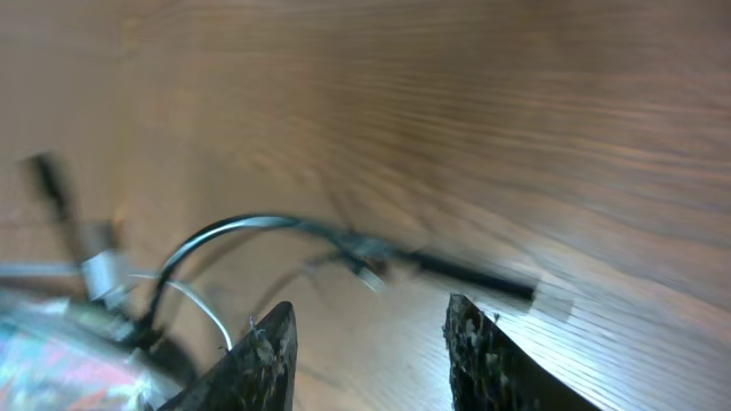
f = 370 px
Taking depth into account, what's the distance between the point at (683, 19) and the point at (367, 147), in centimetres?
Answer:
22.5 cm
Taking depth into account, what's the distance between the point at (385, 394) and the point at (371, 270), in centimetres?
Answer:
11.2 cm
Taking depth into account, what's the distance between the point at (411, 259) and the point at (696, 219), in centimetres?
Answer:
18.1 cm
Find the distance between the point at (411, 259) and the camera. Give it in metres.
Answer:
0.308 m
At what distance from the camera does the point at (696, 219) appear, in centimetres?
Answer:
18.6 cm
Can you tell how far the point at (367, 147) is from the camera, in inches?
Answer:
13.4 in
